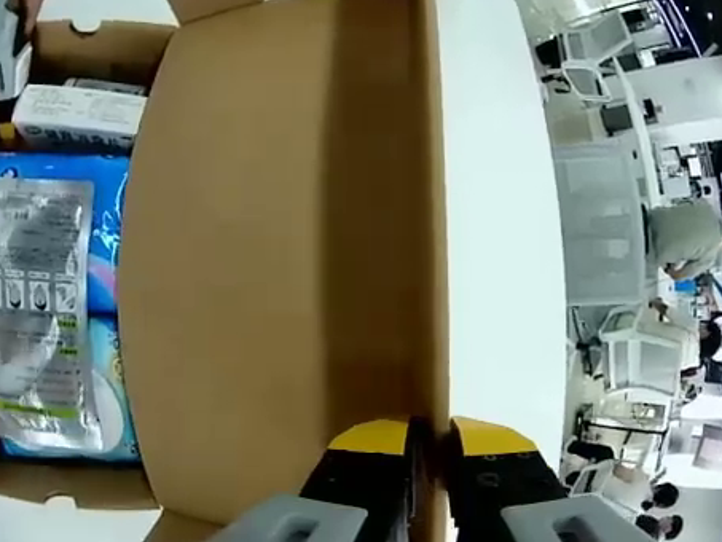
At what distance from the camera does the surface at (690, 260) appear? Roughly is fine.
140 centimeters.
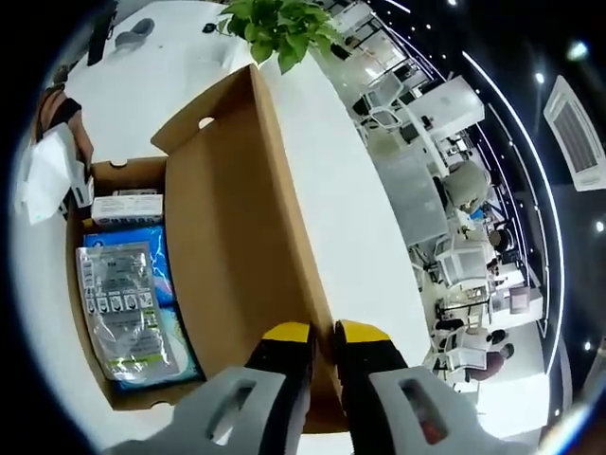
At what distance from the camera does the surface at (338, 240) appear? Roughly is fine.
48 centimeters.
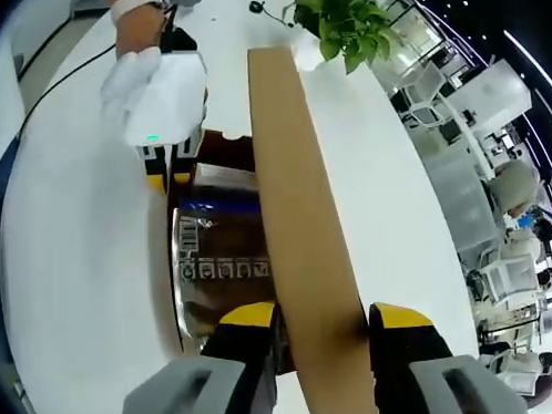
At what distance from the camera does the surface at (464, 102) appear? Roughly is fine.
358 centimeters.
